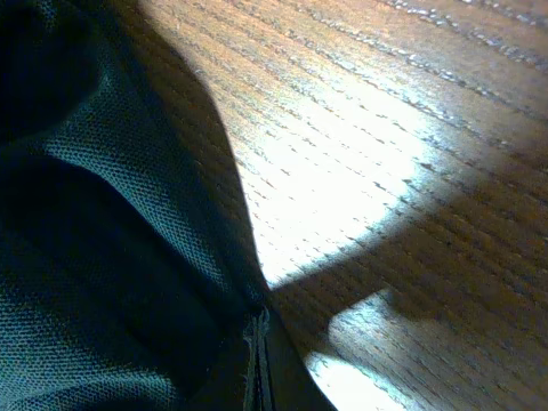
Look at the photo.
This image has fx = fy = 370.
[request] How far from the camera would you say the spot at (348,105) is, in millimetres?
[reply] 68 millimetres
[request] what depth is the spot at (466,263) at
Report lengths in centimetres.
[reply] 6.7 centimetres
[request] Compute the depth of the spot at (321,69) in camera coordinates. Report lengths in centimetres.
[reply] 6.9 centimetres
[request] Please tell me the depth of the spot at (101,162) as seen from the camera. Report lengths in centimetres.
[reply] 8.4 centimetres
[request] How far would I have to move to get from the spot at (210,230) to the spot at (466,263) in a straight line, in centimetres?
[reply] 5.6 centimetres
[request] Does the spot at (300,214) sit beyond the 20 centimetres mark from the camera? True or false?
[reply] false
